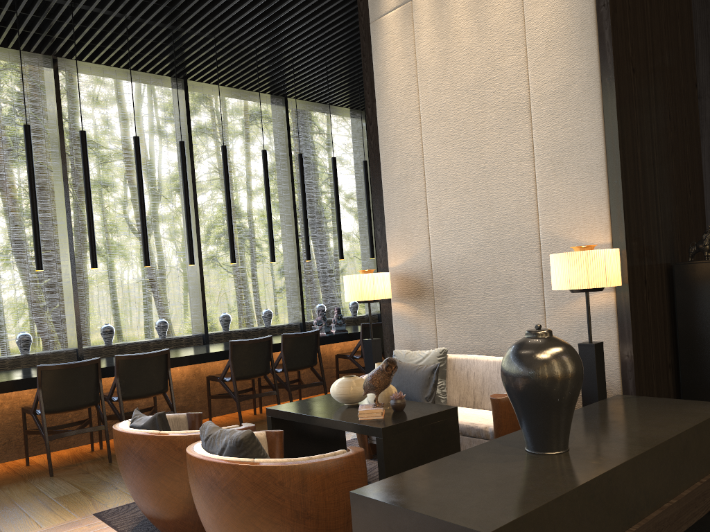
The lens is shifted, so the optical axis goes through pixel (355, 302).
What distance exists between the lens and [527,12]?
13.0 ft

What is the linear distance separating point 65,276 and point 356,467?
529 cm

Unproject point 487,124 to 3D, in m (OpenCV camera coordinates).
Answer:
(0.92, -1.24, 4.27)

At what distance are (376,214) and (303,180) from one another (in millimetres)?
2305

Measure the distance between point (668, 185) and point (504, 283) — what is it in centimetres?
121

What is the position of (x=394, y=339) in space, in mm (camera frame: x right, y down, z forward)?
(327, 307, 5128)

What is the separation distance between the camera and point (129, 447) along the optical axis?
2.99 metres

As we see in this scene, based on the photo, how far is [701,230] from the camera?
4332 millimetres

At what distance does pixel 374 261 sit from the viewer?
9.58 metres

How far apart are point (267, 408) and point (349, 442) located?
4.12 ft

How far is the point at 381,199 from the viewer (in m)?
5.12

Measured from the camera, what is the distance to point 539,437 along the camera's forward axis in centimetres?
234

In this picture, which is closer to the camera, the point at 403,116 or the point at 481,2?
the point at 481,2

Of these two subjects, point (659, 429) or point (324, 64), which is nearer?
point (659, 429)

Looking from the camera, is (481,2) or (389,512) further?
(481,2)

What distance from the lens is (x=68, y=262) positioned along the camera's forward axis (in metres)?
6.63

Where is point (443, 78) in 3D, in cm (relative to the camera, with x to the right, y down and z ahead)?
(65, -165, 453)

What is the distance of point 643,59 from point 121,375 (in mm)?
4411

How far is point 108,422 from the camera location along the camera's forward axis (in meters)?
5.63

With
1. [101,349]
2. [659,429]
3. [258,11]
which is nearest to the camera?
[659,429]

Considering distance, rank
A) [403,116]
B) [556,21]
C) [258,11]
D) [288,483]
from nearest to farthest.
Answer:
1. [288,483]
2. [556,21]
3. [403,116]
4. [258,11]

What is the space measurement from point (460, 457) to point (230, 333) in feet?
19.3

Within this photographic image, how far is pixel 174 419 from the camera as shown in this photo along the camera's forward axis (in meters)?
3.55
